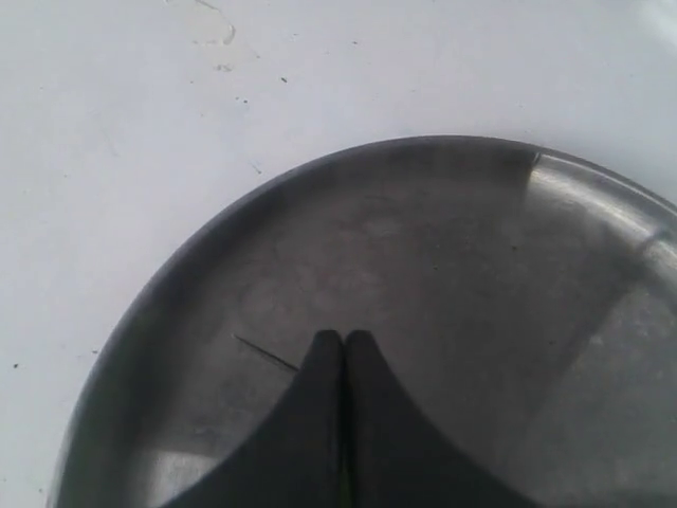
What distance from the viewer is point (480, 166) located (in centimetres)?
20.7

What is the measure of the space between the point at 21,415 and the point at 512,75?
23.2 centimetres

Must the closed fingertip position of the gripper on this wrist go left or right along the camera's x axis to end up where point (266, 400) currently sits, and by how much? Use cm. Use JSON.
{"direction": "left", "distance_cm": 2.6}

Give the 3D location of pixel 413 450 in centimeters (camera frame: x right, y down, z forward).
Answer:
(1.0, 3.0, 7.2)

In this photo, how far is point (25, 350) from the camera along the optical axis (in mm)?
177

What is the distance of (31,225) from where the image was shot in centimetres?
19.5

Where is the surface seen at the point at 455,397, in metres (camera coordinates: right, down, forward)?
(0.041, 0.057, 0.180)

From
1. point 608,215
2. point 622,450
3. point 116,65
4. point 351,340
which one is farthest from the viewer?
point 116,65

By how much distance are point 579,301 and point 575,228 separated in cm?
2.8

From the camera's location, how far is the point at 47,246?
0.632 feet

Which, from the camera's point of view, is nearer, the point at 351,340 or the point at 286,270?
the point at 351,340

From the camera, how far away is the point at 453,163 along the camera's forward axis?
20.7 cm

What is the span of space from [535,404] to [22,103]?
0.756 feet

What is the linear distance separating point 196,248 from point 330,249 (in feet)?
0.16

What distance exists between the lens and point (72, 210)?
0.653ft

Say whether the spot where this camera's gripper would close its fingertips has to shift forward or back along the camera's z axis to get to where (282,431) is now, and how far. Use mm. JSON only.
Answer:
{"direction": "back", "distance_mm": 43}

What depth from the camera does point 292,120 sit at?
0.724ft

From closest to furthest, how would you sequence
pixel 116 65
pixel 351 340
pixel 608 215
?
pixel 351 340 → pixel 608 215 → pixel 116 65

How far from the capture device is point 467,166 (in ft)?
0.68

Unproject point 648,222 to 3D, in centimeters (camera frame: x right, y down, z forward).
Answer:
(11.7, -0.3, 19.7)

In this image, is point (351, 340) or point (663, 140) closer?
point (351, 340)

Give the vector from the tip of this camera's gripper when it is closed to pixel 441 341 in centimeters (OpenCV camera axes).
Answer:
(3.6, 0.8, 6.8)

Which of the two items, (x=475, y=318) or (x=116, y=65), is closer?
(x=475, y=318)

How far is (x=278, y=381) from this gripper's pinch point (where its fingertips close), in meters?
0.07

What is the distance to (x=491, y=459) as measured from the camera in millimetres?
172

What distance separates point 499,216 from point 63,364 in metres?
0.17

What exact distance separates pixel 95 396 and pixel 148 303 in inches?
1.31
